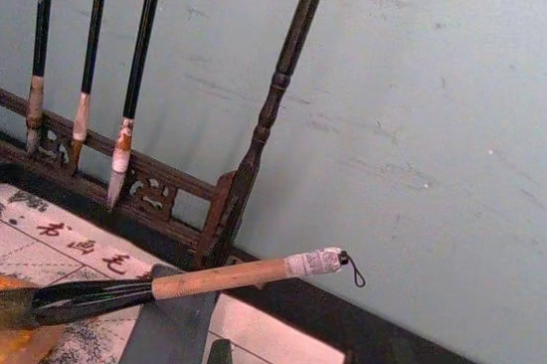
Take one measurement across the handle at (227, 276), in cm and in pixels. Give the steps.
Real span ≈ 11.3 cm
Opposite edges: (152, 289), (340, 258)
Apparent span = √((340 − 152)² + (289 − 258)²) = 191 px
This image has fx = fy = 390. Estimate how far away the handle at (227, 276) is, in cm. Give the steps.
Depth = focal length × real span ÷ apparent span = 390 × 11.3 ÷ 191 = 23.1 cm
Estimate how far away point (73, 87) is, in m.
0.456
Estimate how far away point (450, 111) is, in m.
0.356
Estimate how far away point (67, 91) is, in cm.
45.9
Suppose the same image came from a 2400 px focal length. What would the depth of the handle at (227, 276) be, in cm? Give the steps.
Depth = focal length × real span ÷ apparent span = 2400 × 11.3 ÷ 191 = 142.0 cm
